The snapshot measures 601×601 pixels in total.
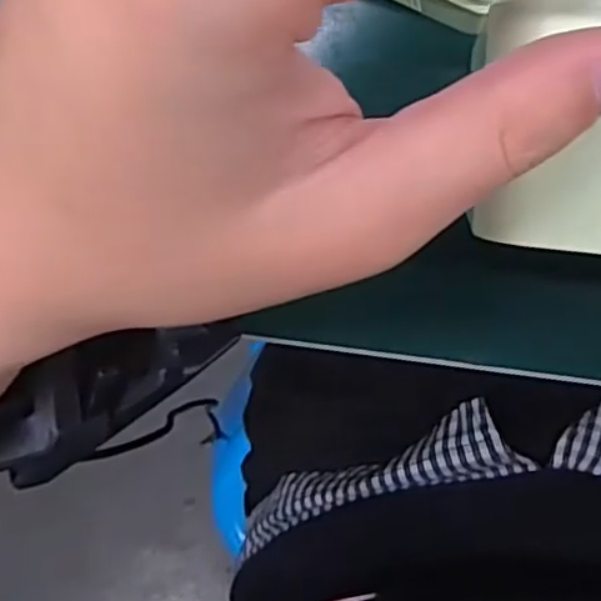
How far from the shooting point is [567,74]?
9.7 centimetres

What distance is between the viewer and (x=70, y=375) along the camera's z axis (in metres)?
0.189

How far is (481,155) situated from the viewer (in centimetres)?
10.3

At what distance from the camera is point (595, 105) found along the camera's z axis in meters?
0.099

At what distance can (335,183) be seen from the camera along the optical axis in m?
0.104

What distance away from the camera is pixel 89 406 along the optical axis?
18.8cm

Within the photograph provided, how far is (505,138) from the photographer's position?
0.101 m

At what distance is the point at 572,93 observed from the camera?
0.098 m

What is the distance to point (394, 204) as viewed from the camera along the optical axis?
4.19 inches
